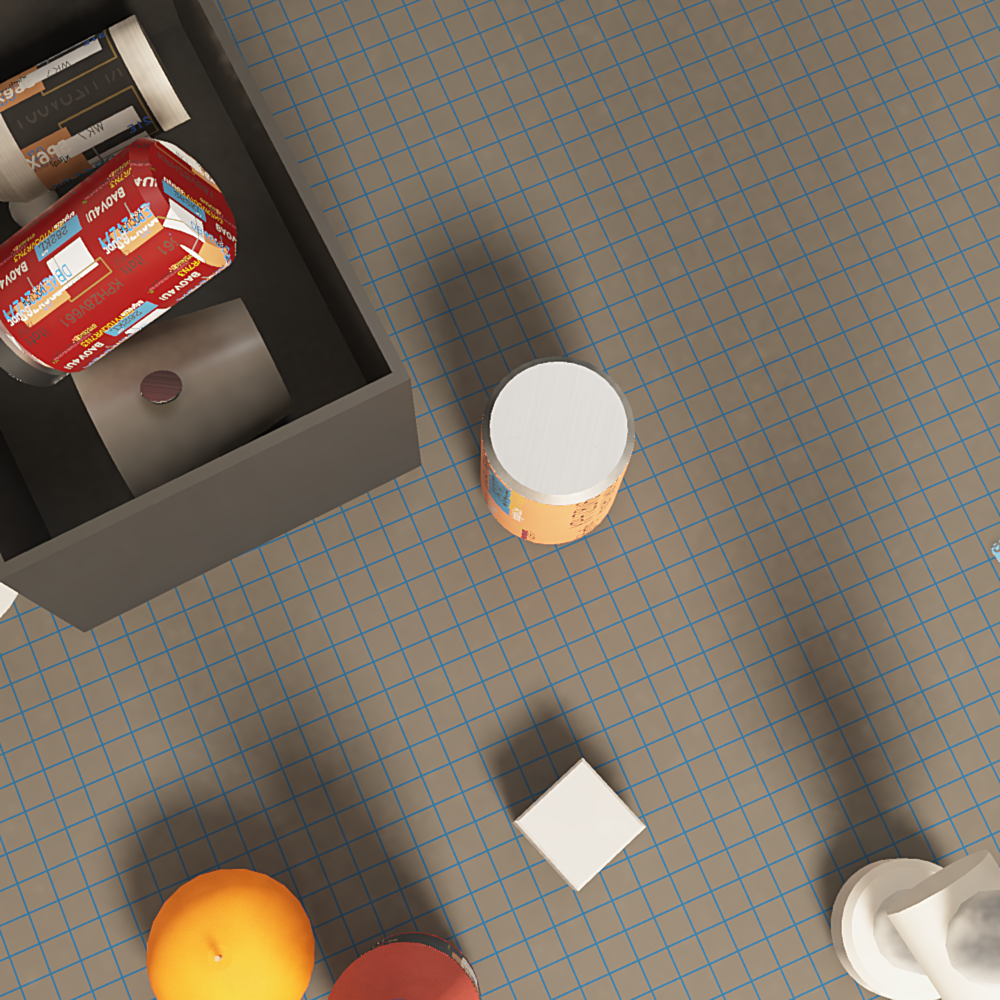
Tell me if the cup at pixel (206, 404) is nearer to the camera than 46 in. Yes or no?
Answer:
Yes
What depth does the camera see the block at pixel (579, 825) at?
Answer:
33.3 in
Give me the direct distance from the jar at pixel (109, 260) to the block at pixel (579, 825).
Answer:
13.9 in
